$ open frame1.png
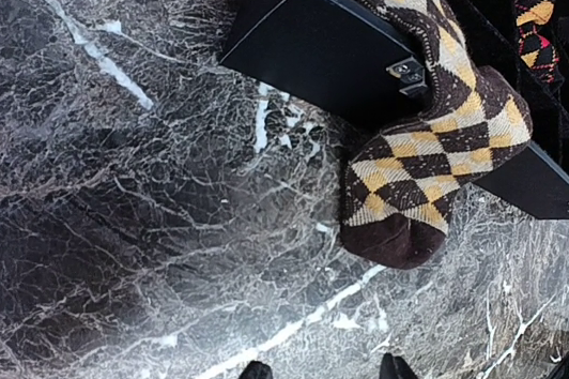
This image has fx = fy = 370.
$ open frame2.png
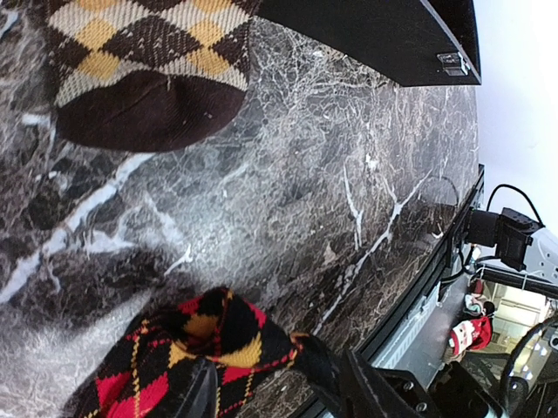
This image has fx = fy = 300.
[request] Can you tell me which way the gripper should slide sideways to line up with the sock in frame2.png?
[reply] left
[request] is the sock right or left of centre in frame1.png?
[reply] right
